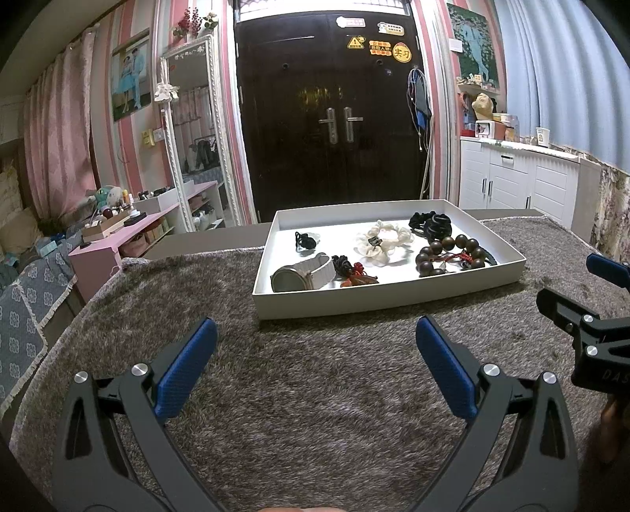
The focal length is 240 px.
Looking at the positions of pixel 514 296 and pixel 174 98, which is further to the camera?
pixel 174 98

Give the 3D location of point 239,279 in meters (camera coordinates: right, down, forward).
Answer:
(-0.097, 0.036, 0.301)

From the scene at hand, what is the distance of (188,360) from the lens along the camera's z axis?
8.1cm

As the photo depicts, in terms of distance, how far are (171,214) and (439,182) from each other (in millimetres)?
1969

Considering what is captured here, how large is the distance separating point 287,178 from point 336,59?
39.66 inches

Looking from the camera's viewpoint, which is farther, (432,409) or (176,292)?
(176,292)

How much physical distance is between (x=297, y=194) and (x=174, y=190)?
2.974ft

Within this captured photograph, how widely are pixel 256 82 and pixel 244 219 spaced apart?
1.02 m

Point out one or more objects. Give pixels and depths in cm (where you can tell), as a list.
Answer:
- white tray [393,301]: 22.6 cm
- white strap [303,273]: 23.6 cm
- grey-brown shaggy cloth [315,394]: 15.7 cm
- dark wooden bead bracelet [451,256]
- dark double door [335,117]: 156.4 cm
- pink shelf [117,240]: 87.6 cm

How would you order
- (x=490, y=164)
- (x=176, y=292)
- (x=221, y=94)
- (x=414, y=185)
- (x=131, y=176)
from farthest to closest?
(x=414, y=185) > (x=131, y=176) > (x=221, y=94) > (x=490, y=164) > (x=176, y=292)

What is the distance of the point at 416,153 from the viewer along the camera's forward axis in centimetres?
166.9

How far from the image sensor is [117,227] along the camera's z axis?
3.386 feet

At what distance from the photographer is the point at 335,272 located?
0.878ft

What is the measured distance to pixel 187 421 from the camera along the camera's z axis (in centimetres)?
13.0

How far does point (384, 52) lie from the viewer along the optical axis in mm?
1314

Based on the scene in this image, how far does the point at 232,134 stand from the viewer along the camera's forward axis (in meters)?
1.43

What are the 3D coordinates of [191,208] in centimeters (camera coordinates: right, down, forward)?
(-102.1, -35.6, 180.3)

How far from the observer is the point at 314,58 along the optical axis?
1.35m
